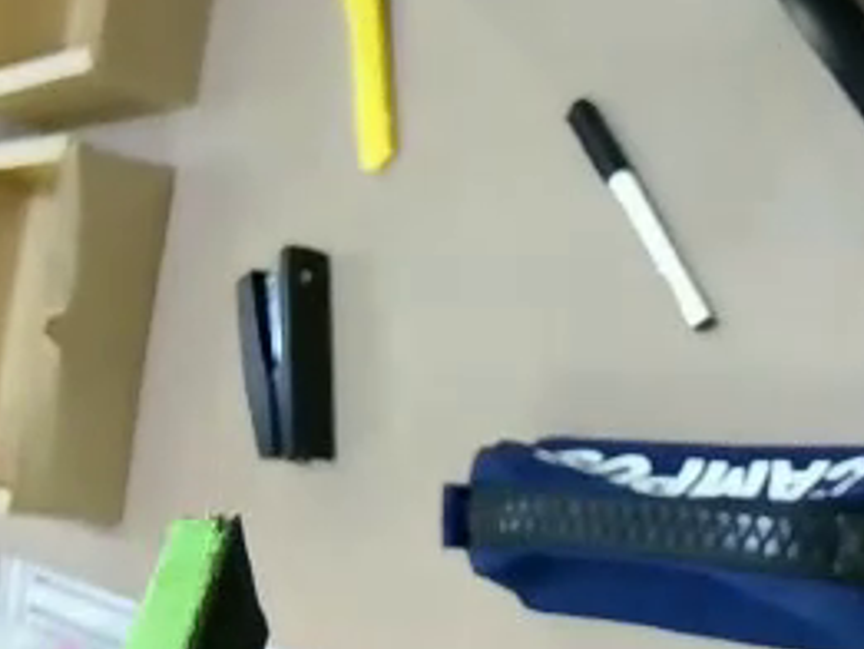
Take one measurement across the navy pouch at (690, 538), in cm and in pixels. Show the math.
Actual span ≈ 8.2 cm
Edge pixels: (688, 634), (692, 445)
Apparent span = √((692 − 688)² + (634 − 445)²) = 189 px
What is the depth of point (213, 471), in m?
0.711
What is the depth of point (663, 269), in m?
0.552
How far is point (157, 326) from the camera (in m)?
0.776
